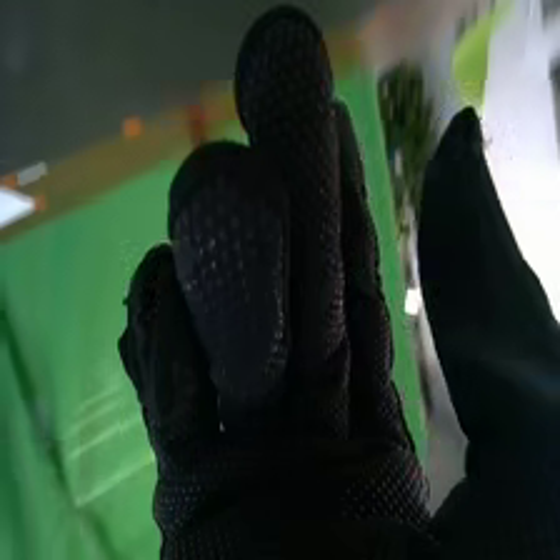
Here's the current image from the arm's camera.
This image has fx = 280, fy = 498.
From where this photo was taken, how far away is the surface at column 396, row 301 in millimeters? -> 1247 mm
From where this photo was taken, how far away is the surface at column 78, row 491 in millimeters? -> 1149 mm
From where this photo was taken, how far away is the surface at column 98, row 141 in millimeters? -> 286 mm
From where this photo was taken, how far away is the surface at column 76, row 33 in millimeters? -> 180 mm
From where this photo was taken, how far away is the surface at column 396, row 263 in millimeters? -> 1273 mm
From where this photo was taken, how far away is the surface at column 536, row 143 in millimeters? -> 2447 mm
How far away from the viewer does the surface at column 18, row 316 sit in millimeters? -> 1099 mm
